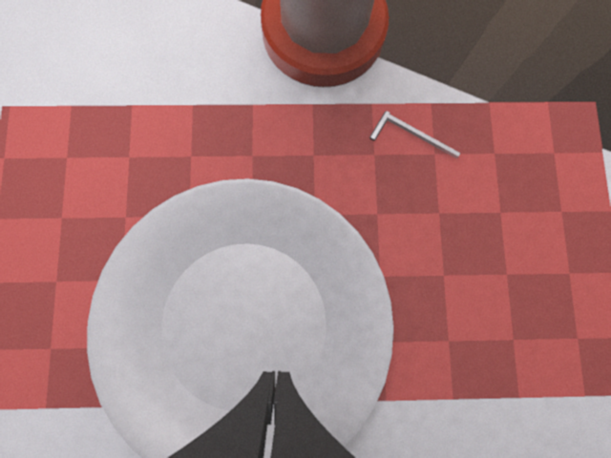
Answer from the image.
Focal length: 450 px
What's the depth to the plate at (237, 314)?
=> roughly 11.3 inches
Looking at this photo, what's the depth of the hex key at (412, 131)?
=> roughly 12.3 inches
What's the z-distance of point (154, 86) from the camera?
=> roughly 12.6 inches
